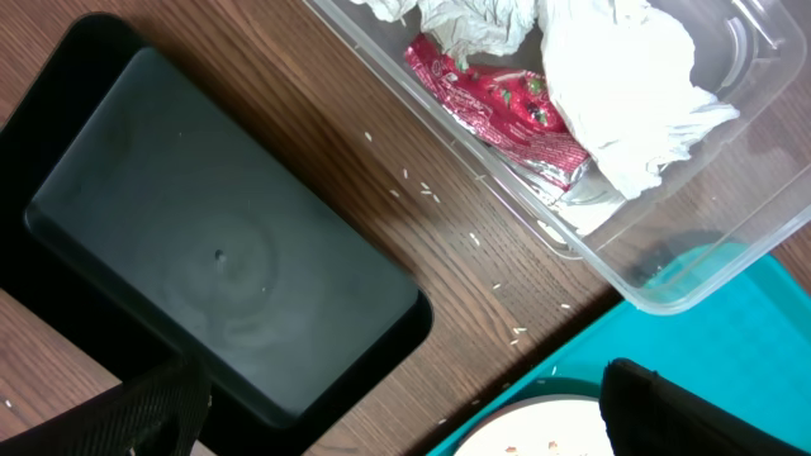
How far are the pincers' tips from the red wrapper, in millimeters? -> 184 mm
Test item: indicate whether the black tray near (74, 285) is located left or right of the gripper. -> Left
What is the remaining forward travel for the fingers to reach the black tray near (74, 285), in millimeters? -> 177 mm
How far is the teal tray near (727, 348) from the end effector fingertips, in millimeters? -> 307 mm
